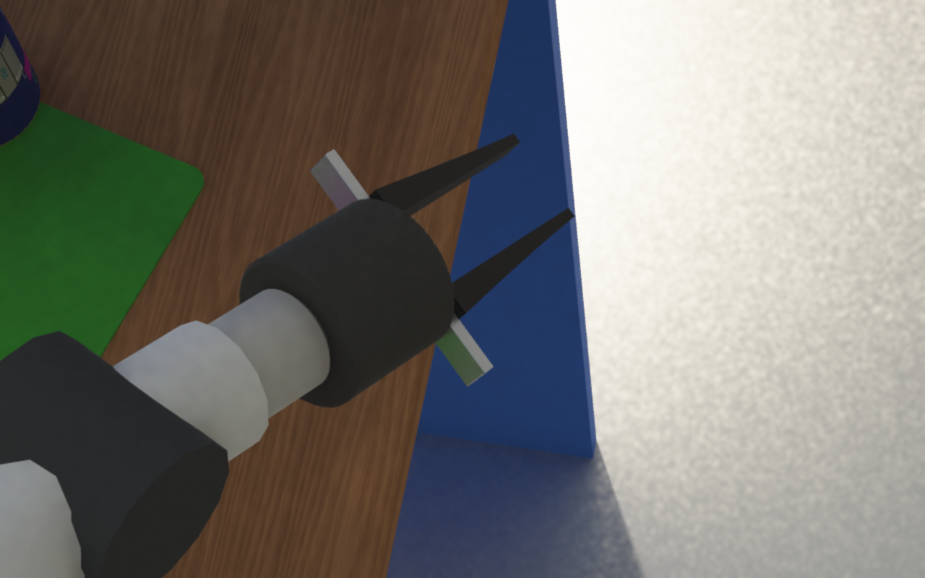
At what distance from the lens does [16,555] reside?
0.784 m

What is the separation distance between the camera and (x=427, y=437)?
7.084 ft

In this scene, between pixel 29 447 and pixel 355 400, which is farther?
pixel 355 400

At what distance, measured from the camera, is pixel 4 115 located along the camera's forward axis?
1216 mm

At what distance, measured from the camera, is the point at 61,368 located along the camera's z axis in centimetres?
82.3

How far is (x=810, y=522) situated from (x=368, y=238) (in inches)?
49.71

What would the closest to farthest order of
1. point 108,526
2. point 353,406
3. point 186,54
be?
point 108,526
point 353,406
point 186,54

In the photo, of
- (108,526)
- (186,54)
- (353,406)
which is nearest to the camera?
(108,526)

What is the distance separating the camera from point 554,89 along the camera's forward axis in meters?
1.483

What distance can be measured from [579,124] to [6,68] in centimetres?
116.5

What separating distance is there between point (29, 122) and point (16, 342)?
0.136m

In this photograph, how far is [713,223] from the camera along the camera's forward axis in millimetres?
2231

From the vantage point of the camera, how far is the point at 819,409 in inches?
84.04

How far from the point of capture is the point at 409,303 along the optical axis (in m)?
0.905

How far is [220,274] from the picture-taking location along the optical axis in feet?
3.927

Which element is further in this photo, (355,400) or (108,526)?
(355,400)

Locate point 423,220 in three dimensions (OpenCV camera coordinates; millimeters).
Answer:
(-21, -38, 1200)

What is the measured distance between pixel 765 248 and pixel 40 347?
146.5 centimetres

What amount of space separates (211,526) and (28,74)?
285mm

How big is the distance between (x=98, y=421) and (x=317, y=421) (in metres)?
0.352

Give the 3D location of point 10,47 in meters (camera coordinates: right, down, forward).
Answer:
(-0.249, -0.133, 1.192)

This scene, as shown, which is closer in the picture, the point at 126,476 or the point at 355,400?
the point at 126,476

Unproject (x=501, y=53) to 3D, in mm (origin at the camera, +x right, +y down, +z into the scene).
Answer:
(26, -158, 1453)
